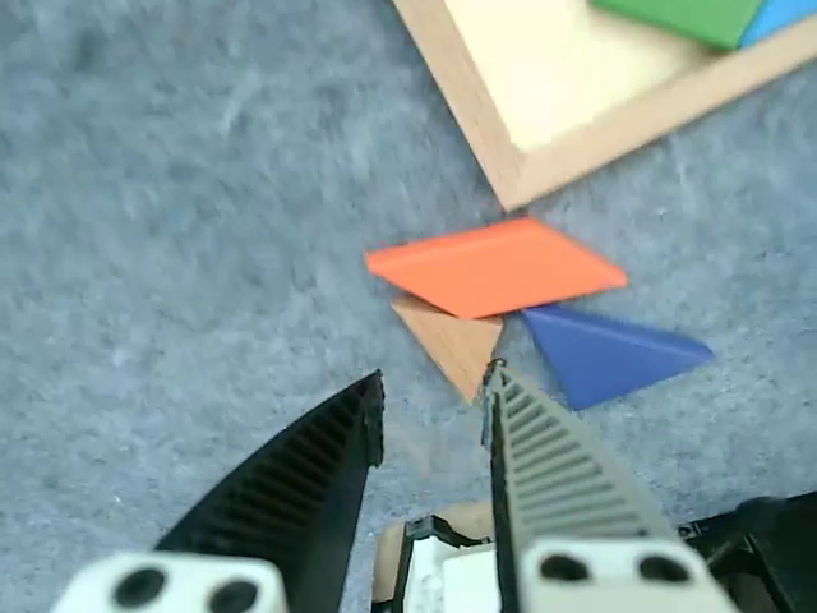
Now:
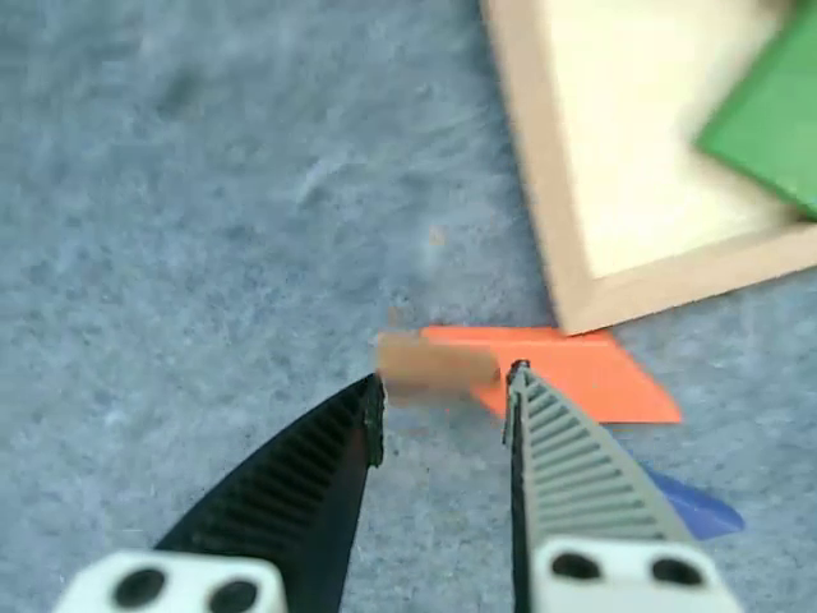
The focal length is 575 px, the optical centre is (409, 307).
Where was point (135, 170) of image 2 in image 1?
[71, 129]
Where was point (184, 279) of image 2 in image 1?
[146, 222]
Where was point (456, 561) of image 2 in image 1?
[455, 430]
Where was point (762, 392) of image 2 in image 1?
[710, 231]
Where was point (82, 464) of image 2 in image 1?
[108, 401]
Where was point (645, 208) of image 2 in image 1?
[557, 70]
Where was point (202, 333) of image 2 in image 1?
[176, 268]
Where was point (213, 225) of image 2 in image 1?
[156, 167]
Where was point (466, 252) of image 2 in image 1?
[396, 148]
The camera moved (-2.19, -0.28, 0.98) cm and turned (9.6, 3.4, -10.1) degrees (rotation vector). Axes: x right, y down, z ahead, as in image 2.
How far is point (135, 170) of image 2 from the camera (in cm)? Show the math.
Same point in image 1: (71, 129)
Lens distortion: small
Without the rotation = (71, 129) rotated by (-9.6, -3.4, 10.1) degrees = (69, 168)
Shift in x = 69 - 135 = -66 px
Pixels from centre = 69 - 409 = -340 px
Depth = (focal length · move right - pixels from centre · move ahead) / shift = (575 · (-2.19) - (-340) · 0.98) / (-66) = (-1259.25 - (-333.2)) / (-66) = -926.05 / (-66) = 14.0 cm
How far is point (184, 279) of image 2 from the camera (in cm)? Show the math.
Same point in image 1: (146, 222)
Lens distortion: small
Without the rotation = (146, 222) rotated by (-9.6, -3.4, 10.1) degrees = (120, 269)
Shift in x = 120 - 184 = -64 px
Pixels from centre = 120 - 409 = -289 px
Depth = (focal length · move right - pixels from centre · move ahead) / shift = (575 · (-2.19) - (-289) · 0.98) / (-64) = (-1259.25 - (-283.22)) / (-64) = -976.03 / (-64) = 15.3 cm
